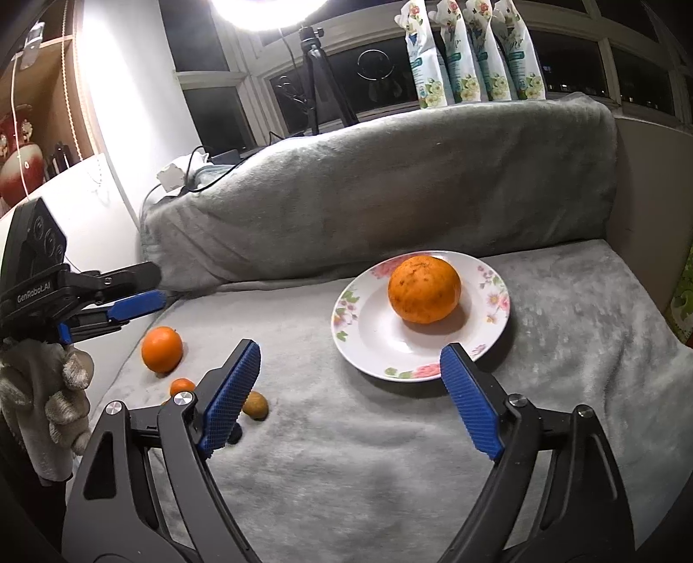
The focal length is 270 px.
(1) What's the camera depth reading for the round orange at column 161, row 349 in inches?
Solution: 12.1
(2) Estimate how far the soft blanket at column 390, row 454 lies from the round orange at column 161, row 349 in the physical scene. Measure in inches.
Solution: 13.2
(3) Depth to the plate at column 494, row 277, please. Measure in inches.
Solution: 9.7
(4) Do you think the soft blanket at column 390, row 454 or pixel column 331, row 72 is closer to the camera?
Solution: soft blanket at column 390, row 454
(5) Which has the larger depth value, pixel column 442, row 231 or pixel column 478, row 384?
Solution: pixel column 442, row 231
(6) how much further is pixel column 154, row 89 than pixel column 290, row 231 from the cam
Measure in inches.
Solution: 3.3
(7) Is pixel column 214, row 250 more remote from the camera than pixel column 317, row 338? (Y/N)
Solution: Y.
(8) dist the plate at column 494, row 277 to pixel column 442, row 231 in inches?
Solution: 3.9
